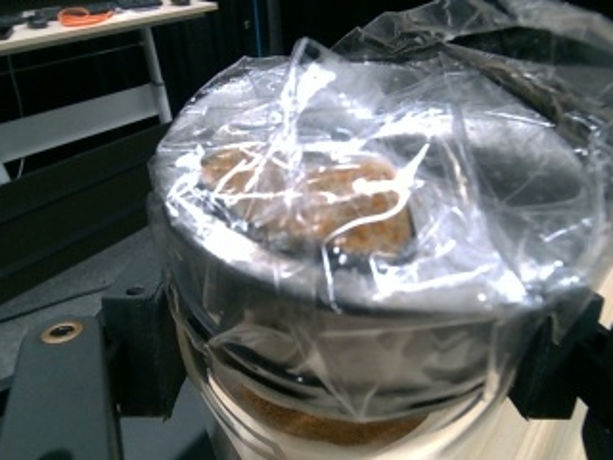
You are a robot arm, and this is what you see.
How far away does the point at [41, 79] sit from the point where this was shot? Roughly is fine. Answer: Its depth is about 5 ft.
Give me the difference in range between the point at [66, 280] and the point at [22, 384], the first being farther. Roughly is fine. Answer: Looks like 5 ft.
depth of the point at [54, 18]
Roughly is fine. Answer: The camera is 5 ft from the point at [54, 18].
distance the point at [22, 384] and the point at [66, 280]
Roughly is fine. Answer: About 5 ft apart.
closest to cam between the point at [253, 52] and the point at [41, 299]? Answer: The point at [41, 299] is the nearer one.
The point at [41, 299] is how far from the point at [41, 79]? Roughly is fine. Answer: Roughly 3 ft.
